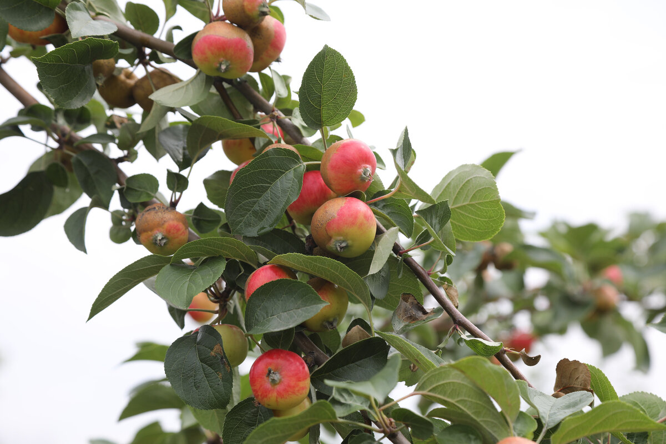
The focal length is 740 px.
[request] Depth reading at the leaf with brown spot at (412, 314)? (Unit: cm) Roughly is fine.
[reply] Close to 54 centimetres.
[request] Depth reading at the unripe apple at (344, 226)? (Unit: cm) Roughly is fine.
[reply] Close to 50 centimetres.
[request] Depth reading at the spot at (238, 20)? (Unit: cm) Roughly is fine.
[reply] Close to 59 centimetres.
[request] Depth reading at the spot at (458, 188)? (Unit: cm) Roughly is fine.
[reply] Close to 60 centimetres.
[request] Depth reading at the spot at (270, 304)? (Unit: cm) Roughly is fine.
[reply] Close to 48 centimetres.
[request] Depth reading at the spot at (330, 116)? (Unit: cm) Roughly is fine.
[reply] Close to 56 centimetres.
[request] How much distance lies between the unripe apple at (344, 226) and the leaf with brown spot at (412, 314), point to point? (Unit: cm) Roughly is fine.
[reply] It's about 9 centimetres.
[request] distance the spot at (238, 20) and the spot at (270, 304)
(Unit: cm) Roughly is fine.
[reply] approx 24 centimetres
